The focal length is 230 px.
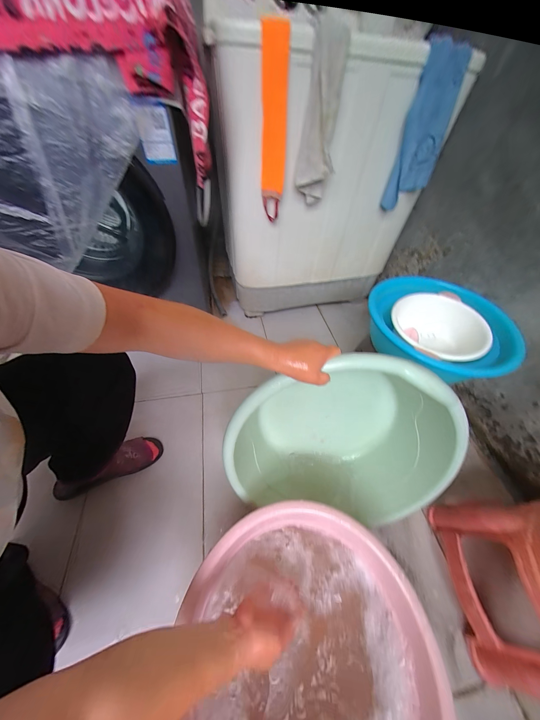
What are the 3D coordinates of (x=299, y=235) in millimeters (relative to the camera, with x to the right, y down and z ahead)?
(103, -427, 778)

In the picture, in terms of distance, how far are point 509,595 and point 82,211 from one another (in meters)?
1.297

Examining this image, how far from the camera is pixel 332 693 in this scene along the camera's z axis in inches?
14.30

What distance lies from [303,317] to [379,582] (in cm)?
92.3

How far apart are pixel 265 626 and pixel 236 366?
62.3 centimetres

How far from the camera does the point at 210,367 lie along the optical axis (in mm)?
833

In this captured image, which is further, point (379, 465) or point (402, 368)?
point (379, 465)

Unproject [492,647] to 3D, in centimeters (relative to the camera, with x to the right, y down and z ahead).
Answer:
(41.2, 53.1, 42.1)

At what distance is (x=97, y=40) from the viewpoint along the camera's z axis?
1.233ft

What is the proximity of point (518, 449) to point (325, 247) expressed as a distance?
0.837 metres

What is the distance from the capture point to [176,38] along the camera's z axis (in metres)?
0.384

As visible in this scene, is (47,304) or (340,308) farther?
(340,308)

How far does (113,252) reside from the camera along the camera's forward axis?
0.707 meters

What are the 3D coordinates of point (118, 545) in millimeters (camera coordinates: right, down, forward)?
(-353, 432, 528)

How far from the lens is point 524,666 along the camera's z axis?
382mm

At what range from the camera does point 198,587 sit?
0.381m

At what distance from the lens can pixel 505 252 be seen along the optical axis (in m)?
0.596

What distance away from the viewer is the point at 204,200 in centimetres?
73.1

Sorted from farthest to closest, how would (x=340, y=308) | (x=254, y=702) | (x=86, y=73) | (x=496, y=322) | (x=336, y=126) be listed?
(x=340, y=308) > (x=496, y=322) > (x=336, y=126) > (x=86, y=73) > (x=254, y=702)

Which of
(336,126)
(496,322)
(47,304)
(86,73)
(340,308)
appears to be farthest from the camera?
(340,308)

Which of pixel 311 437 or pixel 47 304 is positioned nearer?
pixel 47 304

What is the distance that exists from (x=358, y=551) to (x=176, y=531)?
42.5cm

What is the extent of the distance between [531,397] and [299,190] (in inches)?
32.45
